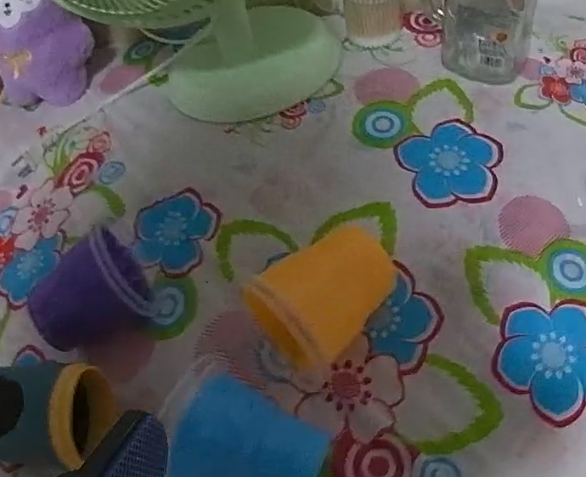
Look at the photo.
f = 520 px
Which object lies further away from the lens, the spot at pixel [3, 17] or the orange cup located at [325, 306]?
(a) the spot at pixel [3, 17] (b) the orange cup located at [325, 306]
(a)
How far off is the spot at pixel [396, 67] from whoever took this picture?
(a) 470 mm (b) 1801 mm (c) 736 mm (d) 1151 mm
(a)
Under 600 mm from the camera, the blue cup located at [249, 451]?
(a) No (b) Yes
(b)
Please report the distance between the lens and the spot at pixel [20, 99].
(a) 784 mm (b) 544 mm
(b)
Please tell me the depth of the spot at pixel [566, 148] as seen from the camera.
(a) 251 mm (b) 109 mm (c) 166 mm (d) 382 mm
(d)
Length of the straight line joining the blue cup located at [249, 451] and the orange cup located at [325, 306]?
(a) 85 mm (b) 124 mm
(a)
